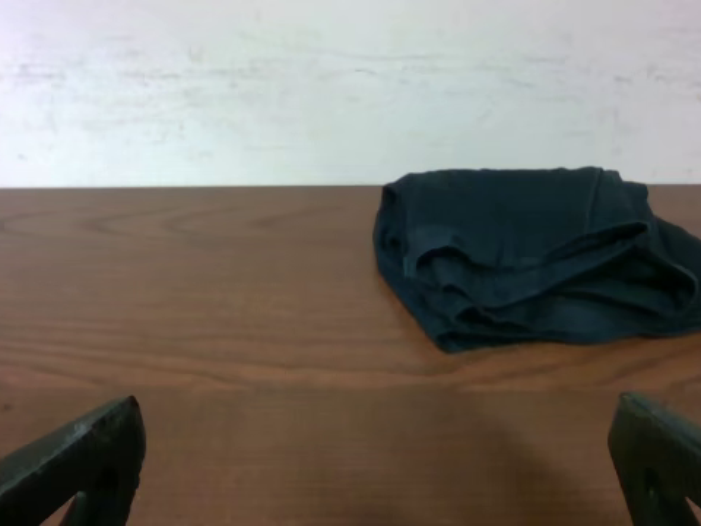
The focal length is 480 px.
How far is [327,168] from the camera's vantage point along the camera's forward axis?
60.6 centimetres

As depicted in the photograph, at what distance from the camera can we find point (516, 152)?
0.578m

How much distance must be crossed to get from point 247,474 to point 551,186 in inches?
15.03

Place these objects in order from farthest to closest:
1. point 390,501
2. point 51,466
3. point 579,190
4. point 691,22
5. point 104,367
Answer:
1. point 691,22
2. point 579,190
3. point 104,367
4. point 390,501
5. point 51,466

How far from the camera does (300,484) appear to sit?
10.37 inches

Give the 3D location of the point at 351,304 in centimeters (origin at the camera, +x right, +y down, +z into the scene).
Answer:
(0.1, 3.5, 40.1)

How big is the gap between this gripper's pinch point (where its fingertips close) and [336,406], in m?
0.222

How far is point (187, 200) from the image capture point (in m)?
0.592

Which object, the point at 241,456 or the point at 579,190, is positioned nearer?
the point at 241,456

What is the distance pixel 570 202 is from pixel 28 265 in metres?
0.529

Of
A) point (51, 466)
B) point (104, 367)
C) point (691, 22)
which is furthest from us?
point (691, 22)

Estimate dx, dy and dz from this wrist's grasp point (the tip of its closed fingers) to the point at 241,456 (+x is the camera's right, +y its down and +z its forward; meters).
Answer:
(-0.068, 0.079, 0.186)

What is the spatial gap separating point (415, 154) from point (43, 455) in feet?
1.824

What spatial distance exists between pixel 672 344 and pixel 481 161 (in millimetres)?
319

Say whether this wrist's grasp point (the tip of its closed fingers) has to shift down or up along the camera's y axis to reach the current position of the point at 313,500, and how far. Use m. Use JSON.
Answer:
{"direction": "down", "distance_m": 0.093}

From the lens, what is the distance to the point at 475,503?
0.815ft

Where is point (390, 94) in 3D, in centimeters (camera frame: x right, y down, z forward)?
(4.8, -19.8, 55.3)

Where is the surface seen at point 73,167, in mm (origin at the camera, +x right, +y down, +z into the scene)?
(-359, -124, 629)

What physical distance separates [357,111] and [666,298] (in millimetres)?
381

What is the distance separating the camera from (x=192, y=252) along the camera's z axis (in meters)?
0.486

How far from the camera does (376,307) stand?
396mm

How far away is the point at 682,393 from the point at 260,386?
282 mm

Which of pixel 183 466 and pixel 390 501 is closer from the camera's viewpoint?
pixel 390 501

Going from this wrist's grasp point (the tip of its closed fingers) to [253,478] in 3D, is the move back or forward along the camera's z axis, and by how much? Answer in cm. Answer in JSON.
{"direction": "forward", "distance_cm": 17.4}

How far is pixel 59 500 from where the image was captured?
2.96 inches

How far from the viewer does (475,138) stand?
572mm

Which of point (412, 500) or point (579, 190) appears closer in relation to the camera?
point (412, 500)
